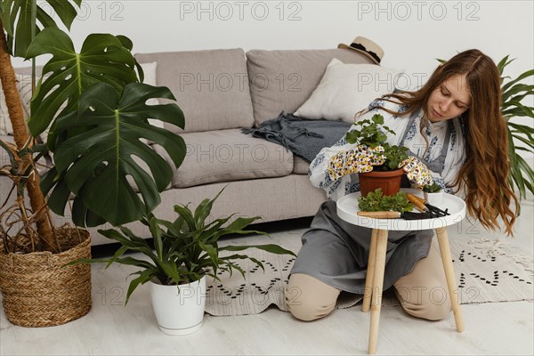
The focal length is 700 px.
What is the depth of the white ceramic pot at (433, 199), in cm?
235.7
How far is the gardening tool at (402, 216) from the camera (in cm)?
222.1
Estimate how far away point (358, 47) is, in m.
4.359
